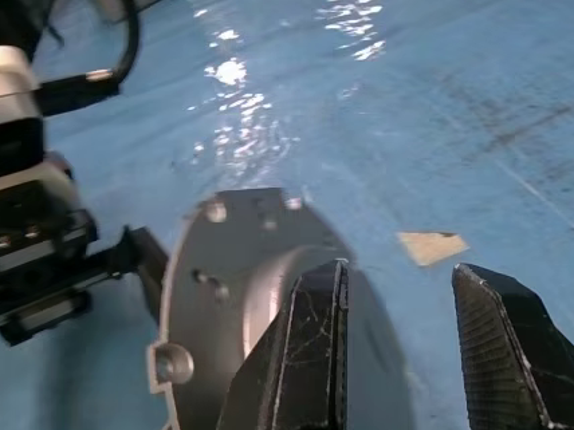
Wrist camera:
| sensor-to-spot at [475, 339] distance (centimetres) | 8.4 |
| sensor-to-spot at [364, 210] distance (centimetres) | 28.0 |
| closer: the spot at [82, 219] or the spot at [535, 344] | spot at [535, 344] |
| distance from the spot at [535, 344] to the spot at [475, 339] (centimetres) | 1.7 |
